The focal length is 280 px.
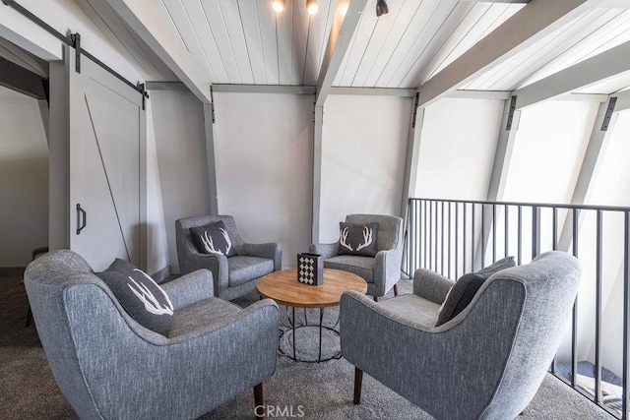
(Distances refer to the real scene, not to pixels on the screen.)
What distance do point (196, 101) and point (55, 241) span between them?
2.10 meters

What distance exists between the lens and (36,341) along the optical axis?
2.14 metres

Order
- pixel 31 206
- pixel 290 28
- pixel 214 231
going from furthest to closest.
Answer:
pixel 31 206 > pixel 214 231 > pixel 290 28

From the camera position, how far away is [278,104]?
3482mm

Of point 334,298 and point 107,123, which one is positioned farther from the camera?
point 107,123

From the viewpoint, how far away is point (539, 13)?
5.84 ft

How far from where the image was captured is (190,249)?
280cm

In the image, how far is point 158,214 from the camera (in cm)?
361

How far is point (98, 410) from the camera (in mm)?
957

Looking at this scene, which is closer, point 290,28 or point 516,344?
point 516,344

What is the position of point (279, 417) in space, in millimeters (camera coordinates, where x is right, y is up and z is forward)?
(-184, -1063, 1441)

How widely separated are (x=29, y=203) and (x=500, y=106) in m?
6.15

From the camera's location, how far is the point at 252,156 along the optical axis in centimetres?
364

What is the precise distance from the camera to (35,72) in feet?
7.88

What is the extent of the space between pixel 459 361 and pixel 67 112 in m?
2.91

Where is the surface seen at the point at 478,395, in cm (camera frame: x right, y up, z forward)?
(59, -67, 101)

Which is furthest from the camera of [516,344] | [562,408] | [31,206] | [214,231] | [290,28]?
[31,206]

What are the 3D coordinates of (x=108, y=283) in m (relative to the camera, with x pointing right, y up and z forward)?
(-0.84, -0.30, 1.15)

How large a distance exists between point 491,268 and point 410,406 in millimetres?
873

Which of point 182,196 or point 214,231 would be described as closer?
point 214,231

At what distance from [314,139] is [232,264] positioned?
1756 mm

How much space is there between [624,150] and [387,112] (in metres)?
2.96

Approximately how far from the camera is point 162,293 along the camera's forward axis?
1.49m
